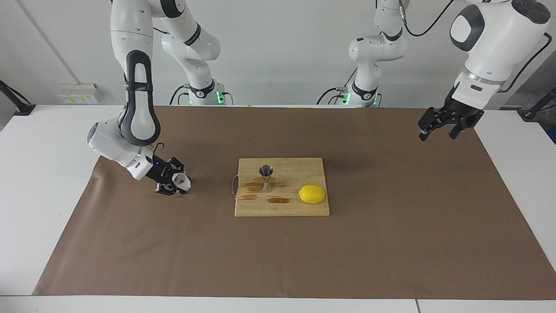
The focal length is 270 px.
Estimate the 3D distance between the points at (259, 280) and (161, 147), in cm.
66.2
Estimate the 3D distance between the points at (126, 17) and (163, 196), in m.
0.578
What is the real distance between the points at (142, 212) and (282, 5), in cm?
127.2
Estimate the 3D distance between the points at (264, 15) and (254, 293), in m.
1.421
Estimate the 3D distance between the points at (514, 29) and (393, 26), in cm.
60.5
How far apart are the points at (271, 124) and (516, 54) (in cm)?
83.5
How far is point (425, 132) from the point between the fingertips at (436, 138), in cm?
6.4
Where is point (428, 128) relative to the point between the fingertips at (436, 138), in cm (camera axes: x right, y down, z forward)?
-5.1, -2.0, -4.7
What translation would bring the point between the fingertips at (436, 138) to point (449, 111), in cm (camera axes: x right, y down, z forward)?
-2.3, -5.7, -9.0
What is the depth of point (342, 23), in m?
1.565
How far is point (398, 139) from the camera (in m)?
1.137
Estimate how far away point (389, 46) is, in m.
1.105
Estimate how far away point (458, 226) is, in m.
0.922
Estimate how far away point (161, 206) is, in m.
0.946
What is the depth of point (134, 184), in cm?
99.9
